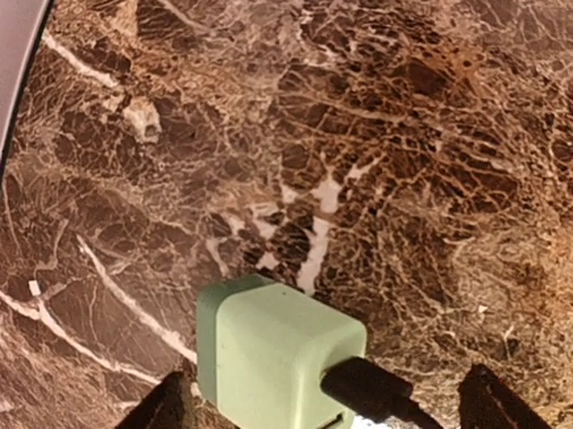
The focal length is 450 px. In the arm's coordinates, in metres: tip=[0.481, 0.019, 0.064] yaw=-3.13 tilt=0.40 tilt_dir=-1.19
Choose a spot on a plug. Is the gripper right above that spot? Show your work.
Plug: at (269, 340)
Where the gripper would land: (336, 367)
Offset right in the picture ~ -0.017 m
Offset up in the picture ~ 0.007 m
Picture right, in the arm's axes = (cos(yaw), sin(yaw)) = (cos(-3.13), sin(-3.13)) = (-1.000, -0.012)
Picture up, in the arm's axes = (-sin(yaw), cos(yaw)) = (0.012, -1.000)
Move = offset right * picture right + offset up * picture up = -0.017 * (-1.000, -0.012) + 0.007 * (0.012, -1.000) = (0.017, -0.007) m
Goal = tip + move = (0.481, 0.019) + (0.017, -0.007) = (0.498, 0.012) m
Length of the move = sqrt(0.017**2 + (-0.007)**2) = 0.018 m
Lined up (within 0.02 m)? 0.018 < 0.02, so yes
